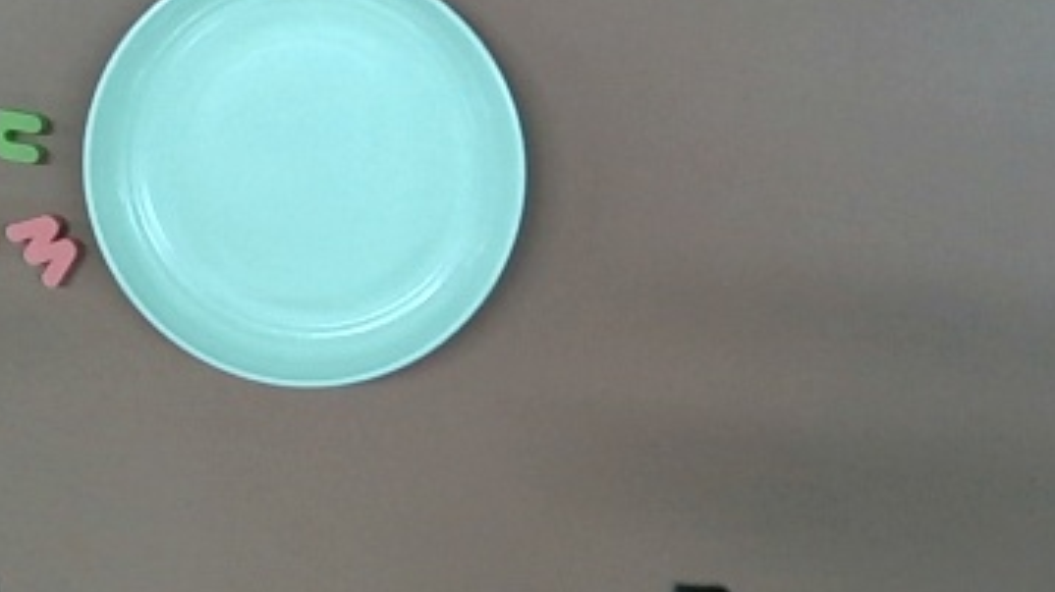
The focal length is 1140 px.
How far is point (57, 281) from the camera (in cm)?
54.9
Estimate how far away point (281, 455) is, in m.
0.56
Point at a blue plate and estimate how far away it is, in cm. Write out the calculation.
Location: (305, 139)
Endpoints: (86, 167), (523, 167)
Size in the image = 523 - 86 = 437 px
Real size: about 19.7 cm
Distance from the camera = focal length * real size / size in the image = 1140 * 19.7 / 437 = 51.4 cm
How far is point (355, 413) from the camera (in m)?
0.56
